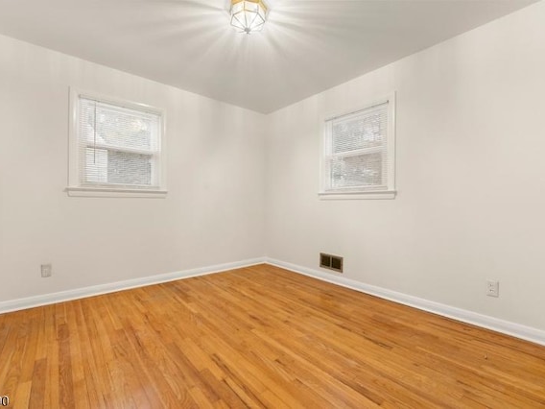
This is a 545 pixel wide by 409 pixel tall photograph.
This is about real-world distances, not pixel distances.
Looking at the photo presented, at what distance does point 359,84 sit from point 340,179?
1148 millimetres

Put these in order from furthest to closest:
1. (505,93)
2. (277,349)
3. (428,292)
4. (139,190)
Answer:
(139,190) → (428,292) → (505,93) → (277,349)

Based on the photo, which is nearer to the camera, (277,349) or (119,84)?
(277,349)

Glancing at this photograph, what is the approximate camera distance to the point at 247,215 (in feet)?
13.5

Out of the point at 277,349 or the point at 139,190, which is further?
the point at 139,190

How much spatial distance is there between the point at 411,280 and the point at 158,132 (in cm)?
336

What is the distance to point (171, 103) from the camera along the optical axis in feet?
10.8

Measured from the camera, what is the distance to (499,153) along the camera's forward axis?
6.96 ft

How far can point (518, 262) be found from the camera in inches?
80.1

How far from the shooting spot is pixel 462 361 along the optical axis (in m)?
1.67

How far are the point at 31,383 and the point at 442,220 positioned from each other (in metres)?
3.20

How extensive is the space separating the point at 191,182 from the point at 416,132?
276cm

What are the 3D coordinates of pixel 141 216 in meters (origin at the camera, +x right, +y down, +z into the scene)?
(-1.60, 0.15, 3.03)

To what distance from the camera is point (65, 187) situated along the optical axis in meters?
2.52

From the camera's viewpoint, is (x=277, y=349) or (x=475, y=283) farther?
(x=475, y=283)

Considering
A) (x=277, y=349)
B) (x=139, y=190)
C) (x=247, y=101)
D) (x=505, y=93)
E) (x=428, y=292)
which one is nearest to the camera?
(x=277, y=349)

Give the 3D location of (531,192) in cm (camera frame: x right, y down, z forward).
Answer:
(195, -9, 198)

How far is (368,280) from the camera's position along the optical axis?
294 centimetres

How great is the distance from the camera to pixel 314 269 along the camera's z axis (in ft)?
11.7

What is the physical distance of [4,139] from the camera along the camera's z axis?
224 cm

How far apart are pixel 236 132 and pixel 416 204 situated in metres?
2.71

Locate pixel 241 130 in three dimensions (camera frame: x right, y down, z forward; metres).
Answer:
(-0.51, -1.20, 4.06)

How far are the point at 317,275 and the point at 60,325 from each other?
2.77 m
